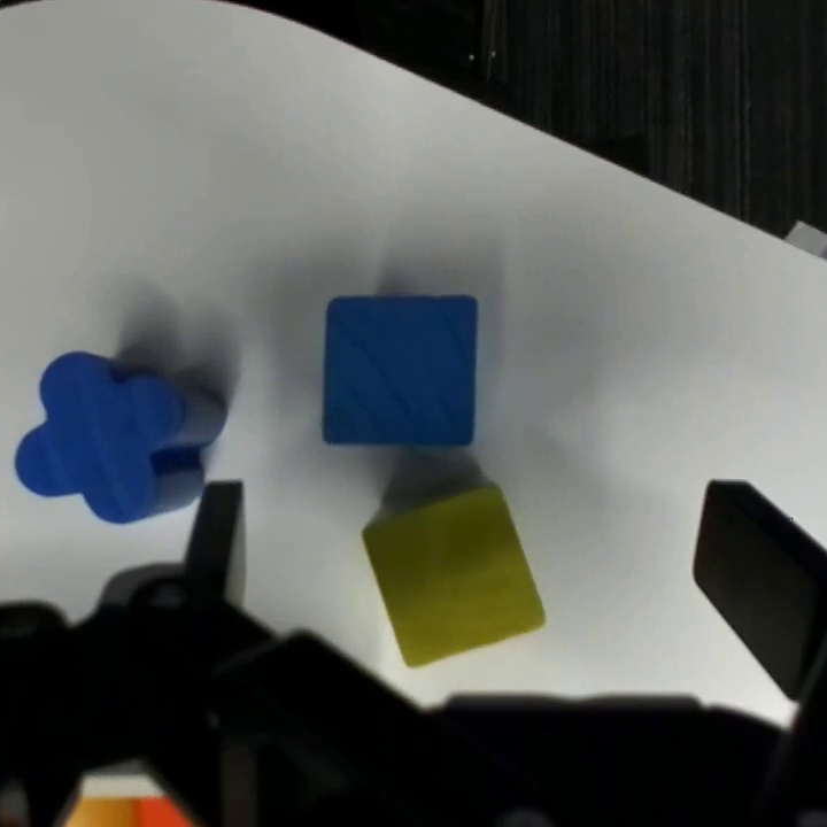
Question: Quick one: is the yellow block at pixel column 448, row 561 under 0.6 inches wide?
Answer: No.

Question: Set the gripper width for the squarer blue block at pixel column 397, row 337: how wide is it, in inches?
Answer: ~1.2 inches.

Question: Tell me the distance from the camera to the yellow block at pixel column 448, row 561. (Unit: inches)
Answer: ~6.6 inches.

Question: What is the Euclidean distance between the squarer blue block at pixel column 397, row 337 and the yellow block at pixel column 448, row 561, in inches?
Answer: ~1.8 inches.

